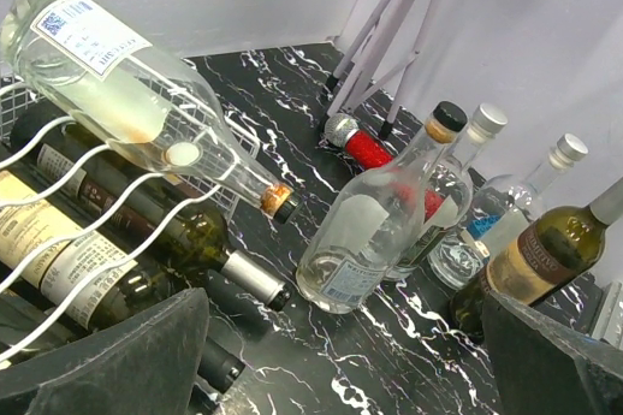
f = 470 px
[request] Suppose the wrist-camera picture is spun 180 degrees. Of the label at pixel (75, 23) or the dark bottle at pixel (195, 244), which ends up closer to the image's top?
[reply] The dark bottle.
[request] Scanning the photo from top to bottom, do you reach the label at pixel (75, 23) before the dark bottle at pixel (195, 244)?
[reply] Yes.
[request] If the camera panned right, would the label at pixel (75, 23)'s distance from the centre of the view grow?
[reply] Yes.
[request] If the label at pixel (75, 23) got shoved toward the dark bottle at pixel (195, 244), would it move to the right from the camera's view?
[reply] Yes.
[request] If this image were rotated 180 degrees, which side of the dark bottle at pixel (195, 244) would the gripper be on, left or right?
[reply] Left.
